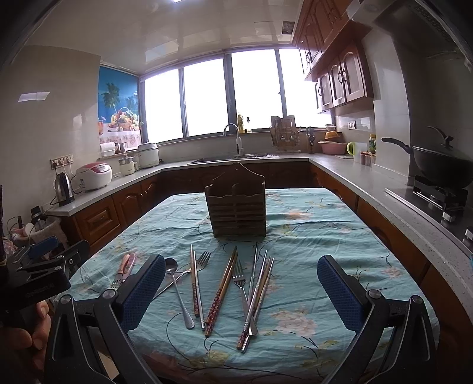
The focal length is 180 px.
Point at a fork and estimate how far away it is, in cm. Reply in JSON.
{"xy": [241, 284], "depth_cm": 29.1}
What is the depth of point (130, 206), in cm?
121.2
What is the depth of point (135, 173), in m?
1.538
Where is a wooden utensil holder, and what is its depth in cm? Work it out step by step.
Position in the image: (236, 207)
Edges: (234, 163), (236, 236)
Span in pixels = sqrt((236 - 234)^2 + (236 - 163)^2) = 73 px
True span ≈ 18.1 cm
Depth = focal length * true span / span in pixels = 180 * 18.1 / 73 = 44.6 cm
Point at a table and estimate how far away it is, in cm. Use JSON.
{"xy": [340, 236], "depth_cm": 38.4}
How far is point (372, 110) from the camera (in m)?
0.984
